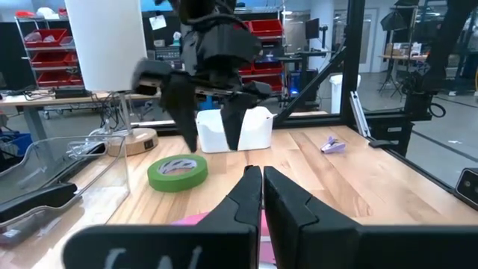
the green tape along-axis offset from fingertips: 0.30 meters
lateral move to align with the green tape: left: 0.14 meters
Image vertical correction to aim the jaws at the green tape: down
